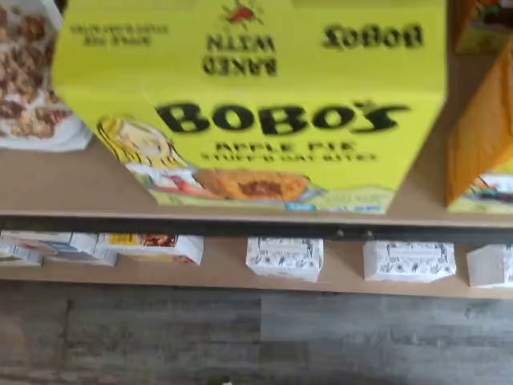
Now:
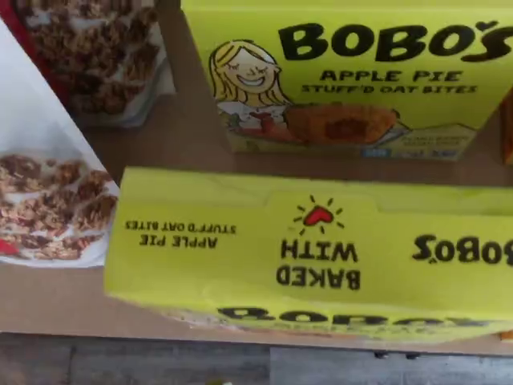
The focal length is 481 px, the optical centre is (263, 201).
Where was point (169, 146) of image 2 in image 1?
hidden
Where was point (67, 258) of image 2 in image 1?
[42, 135]
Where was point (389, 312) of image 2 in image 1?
[301, 96]
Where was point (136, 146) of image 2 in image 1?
hidden
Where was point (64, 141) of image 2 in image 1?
out of view
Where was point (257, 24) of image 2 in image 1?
out of view
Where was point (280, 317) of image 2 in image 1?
[215, 126]
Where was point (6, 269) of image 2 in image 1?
out of view
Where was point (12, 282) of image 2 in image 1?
out of view
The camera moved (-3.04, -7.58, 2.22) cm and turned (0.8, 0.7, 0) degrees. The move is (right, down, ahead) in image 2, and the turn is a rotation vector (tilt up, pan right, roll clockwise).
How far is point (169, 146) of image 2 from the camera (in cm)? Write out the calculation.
Same point in image 1: hidden, so can't triangulate
Estimated depth: about 35.1 cm
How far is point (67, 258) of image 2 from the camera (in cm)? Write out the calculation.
Same point in image 1: (42, 135)
Lens distortion: small
Corrected for the turn = (42, 135) rotated by (-0.8, -0.7, 0) degrees = (35, 141)
Disparity in y = 141 - 258 = -117 px
Pixels from centre = 141 - 201 = -60 px
Depth = (focal length * move down - pixels from centre * move ahead) / disparity = (481 * (-7.58) - (-60) * 2.22) / (-117) = (-3645.98 - (-133.2)) / (-117) = -3512.78 / (-117) = 30.0 cm
